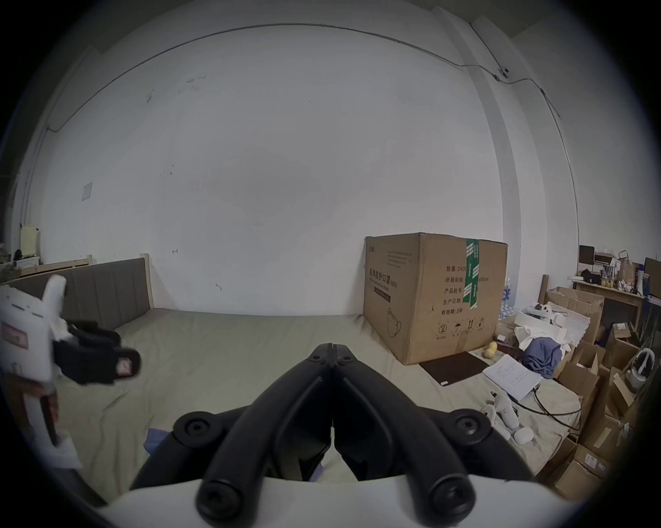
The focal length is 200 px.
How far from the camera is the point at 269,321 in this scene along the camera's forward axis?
3.415 ft

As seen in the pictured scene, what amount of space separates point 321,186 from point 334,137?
14.19 inches

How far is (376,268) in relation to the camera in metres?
1.023

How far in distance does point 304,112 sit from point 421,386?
1.591m

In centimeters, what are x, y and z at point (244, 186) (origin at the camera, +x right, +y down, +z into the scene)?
(-52.4, -47.5, 106.5)

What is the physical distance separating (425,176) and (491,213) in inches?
31.75

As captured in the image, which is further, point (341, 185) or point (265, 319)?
point (341, 185)

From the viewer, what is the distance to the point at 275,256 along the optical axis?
1.140 metres

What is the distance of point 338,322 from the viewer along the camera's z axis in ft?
3.526

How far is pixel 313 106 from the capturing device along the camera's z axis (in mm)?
1055

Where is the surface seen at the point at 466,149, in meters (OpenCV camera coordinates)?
(1.184, -1.005, 1.236)

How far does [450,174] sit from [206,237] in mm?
1803

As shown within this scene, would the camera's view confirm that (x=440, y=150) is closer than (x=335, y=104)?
No

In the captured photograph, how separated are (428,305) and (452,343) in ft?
0.795

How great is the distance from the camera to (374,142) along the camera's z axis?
1.139 metres

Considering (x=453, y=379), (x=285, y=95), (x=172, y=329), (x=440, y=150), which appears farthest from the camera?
(x=440, y=150)

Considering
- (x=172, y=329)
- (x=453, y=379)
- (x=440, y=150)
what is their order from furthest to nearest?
(x=440, y=150) > (x=172, y=329) > (x=453, y=379)

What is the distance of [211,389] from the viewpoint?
44.4 cm

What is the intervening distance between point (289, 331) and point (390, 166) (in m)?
1.197

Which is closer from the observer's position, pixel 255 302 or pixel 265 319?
pixel 265 319

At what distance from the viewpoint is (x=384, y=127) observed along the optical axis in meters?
1.133

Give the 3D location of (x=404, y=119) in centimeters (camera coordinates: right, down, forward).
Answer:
(55.9, -109.0, 114.3)

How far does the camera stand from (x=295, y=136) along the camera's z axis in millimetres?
1070
